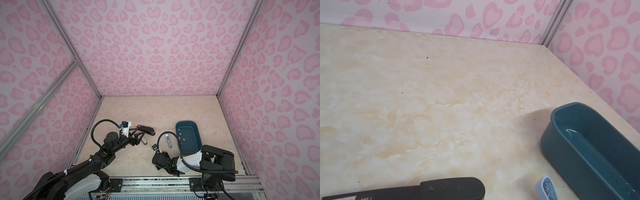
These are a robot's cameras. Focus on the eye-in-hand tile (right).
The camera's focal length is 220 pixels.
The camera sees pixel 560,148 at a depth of 33.7 cm.
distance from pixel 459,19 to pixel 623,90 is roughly 56.3 cm
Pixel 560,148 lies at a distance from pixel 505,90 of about 19.8 cm.
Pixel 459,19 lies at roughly 62.5 cm from the camera.
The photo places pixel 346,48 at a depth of 41.4 cm.
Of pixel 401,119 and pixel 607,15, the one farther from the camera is pixel 607,15.
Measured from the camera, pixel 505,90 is 49.6 cm away.
